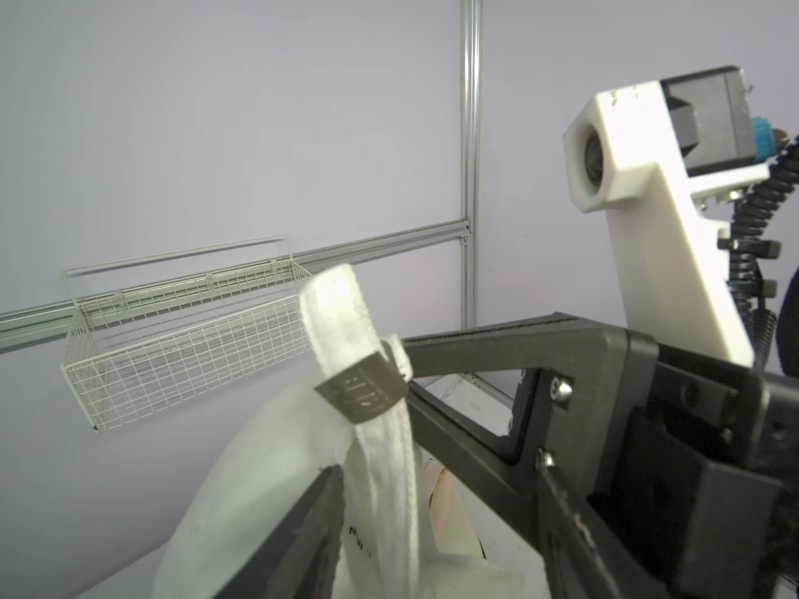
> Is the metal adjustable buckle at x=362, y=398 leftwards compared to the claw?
yep
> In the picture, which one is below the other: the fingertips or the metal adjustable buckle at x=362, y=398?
the fingertips
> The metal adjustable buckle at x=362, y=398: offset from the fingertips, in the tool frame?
left 2.2 cm, then up 2.4 cm, then forward 0.7 cm
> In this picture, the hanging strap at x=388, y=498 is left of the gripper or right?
left
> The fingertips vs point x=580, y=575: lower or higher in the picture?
higher
